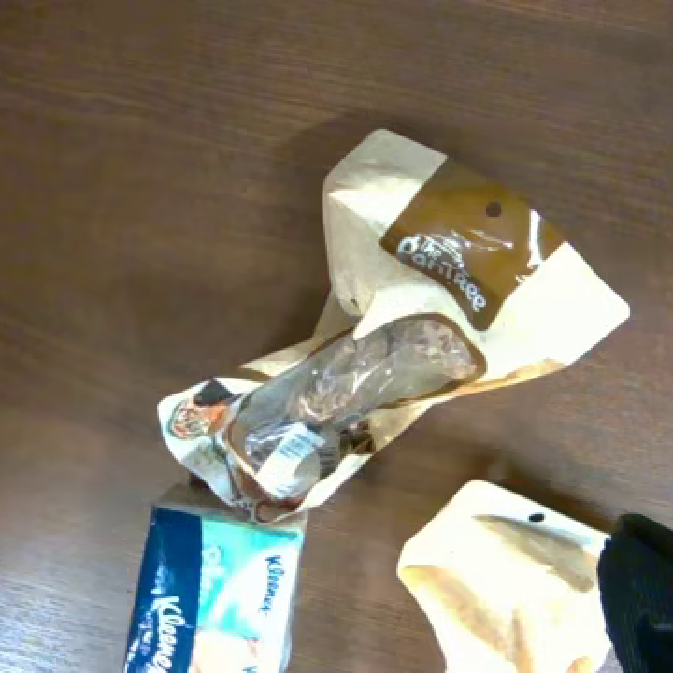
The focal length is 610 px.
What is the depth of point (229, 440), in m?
0.298
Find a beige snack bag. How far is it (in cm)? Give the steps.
Pixel: (470, 305)
Edges: (217, 492), (522, 202)
Apparent span = sqrt((522 - 217)^2 + (492 - 202)^2) = 421 px
Real span: about 20.2 cm
Depth = focal length * real span / apparent span = 610 * 20.2 / 421 = 29.3 cm
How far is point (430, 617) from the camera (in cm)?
28.5
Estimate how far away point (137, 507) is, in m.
0.345
